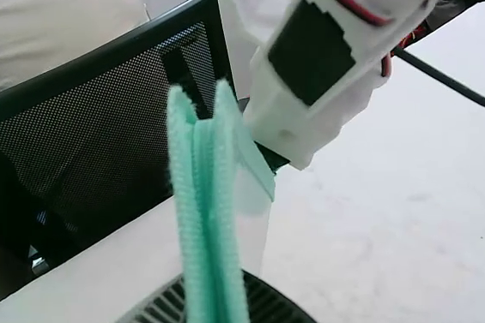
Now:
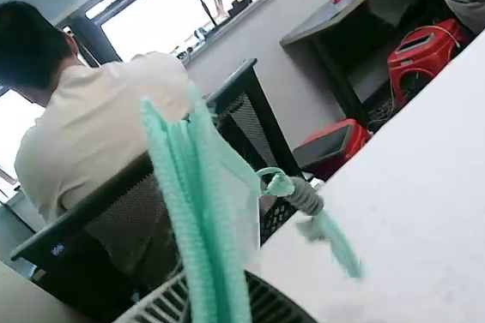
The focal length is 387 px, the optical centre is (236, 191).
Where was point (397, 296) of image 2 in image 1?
[316, 262]
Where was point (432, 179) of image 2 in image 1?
[370, 160]
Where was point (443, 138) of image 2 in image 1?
[388, 123]
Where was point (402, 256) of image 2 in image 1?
[327, 226]
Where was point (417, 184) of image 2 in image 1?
[355, 162]
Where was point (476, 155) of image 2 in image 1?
[415, 145]
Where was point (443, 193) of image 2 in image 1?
[377, 174]
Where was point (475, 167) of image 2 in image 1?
[412, 156]
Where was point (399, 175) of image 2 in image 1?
[340, 150]
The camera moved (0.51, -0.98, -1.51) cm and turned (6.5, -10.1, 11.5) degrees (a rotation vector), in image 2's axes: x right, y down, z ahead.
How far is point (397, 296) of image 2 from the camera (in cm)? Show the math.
Match in image 1: (316, 262)
Lens distortion: small
With the camera's turn undone = (316, 262) rotated by (-6.5, 10.1, -11.5) degrees = (412, 288)
Parallax in x = 412 - 397 = 15 px
Pixels from centre = 412 - 236 = 176 px
Depth = (focal length × move right - pixels from centre × move ahead) / parallax = (387 × 0.51 - 176 × (-1.51)) / 15 = (197.37 - (-265.76)) / 15 = 463.13 / 15 = 30.9 cm
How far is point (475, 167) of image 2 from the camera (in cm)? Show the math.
Match in image 1: (412, 156)
Lens distortion: small
With the camera's turn undone = (412, 156) rotated by (-6.5, 10.1, -11.5) degrees = (492, 154)
Parallax in x = 492 - 475 = 17 px
Pixels from centre = 492 - 236 = 256 px
Depth = (focal length × move right - pixels from centre × move ahead) / parallax = (387 × 0.51 - 256 × (-1.51)) / 17 = (197.37 - (-386.56)) / 17 = 583.93 / 17 = 34.3 cm
